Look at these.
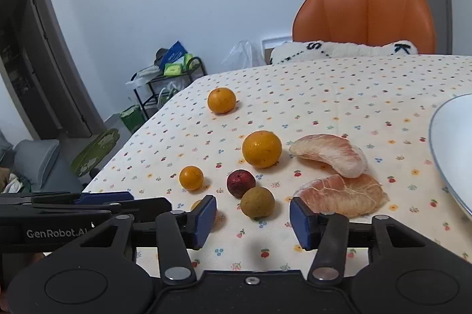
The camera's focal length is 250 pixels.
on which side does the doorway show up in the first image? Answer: Left.
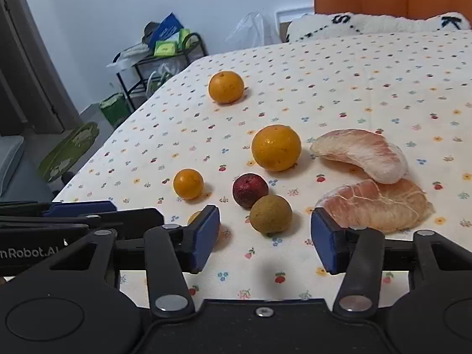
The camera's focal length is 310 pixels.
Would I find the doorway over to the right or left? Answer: Left.
